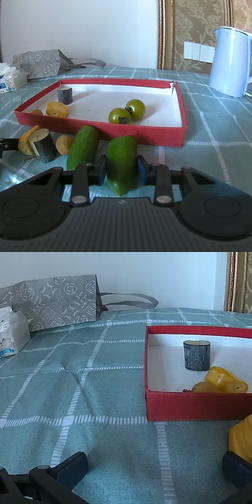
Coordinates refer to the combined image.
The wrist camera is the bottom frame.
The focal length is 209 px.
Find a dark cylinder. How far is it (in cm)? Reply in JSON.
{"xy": [196, 355], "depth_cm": 25.0}
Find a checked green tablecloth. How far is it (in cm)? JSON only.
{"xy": [46, 400], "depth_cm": 21.5}
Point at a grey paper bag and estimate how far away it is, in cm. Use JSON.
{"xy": [52, 300], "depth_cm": 39.9}
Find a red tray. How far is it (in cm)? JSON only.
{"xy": [213, 411], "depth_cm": 18.4}
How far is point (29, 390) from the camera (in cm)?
23.3
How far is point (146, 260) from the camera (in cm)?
61.2
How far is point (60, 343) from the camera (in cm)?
35.7
